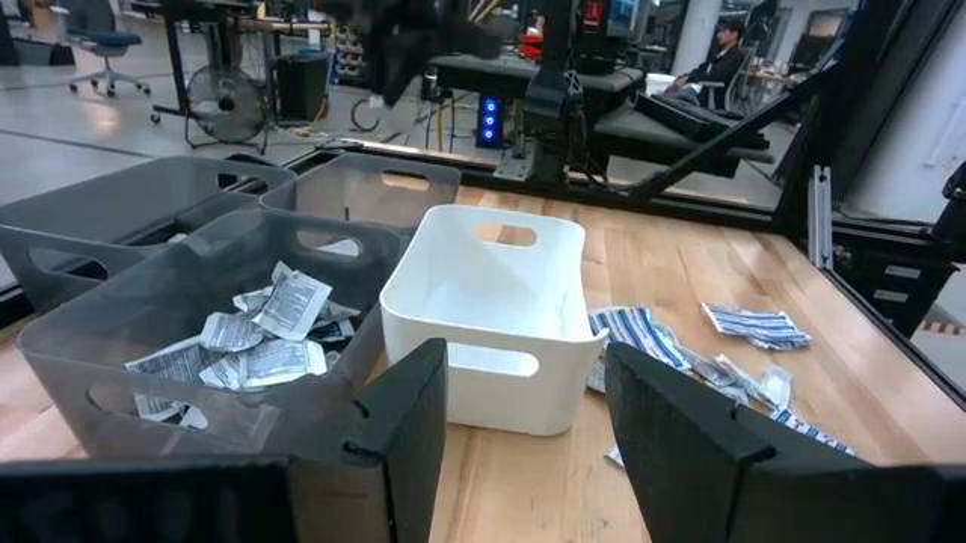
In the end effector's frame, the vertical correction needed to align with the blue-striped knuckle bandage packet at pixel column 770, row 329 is 15.2 centimeters down.
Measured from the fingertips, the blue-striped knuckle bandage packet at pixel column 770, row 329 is 44.3 centimeters away.
